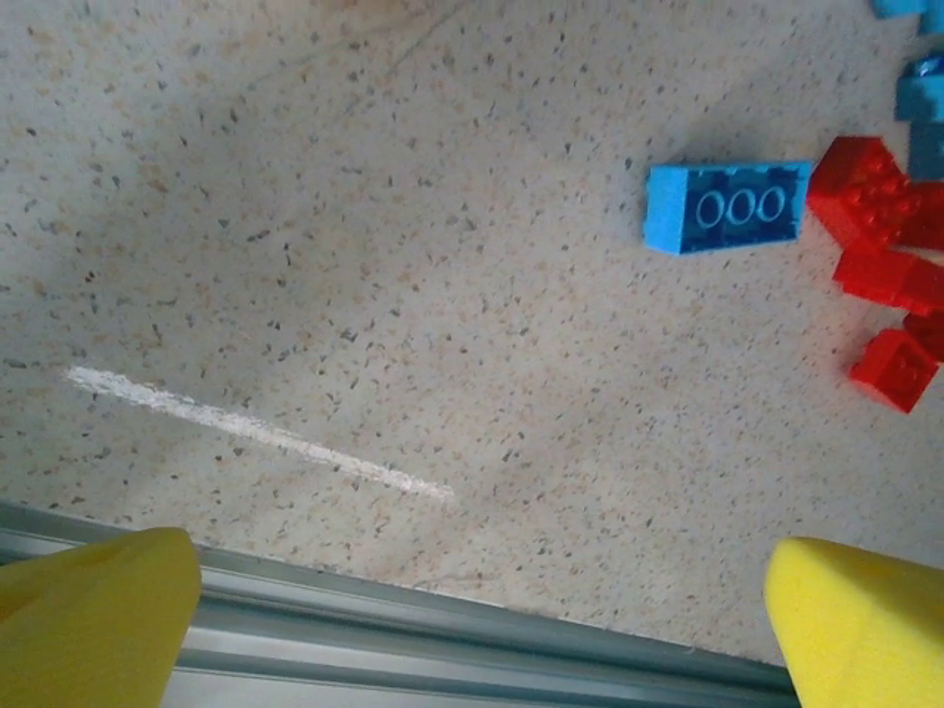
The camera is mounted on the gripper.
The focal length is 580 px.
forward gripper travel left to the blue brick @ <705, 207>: 5.9 inches.
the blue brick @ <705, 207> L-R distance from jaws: Right: 3.3 inches.
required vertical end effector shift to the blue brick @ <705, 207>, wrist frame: Up: 1.0 inches.
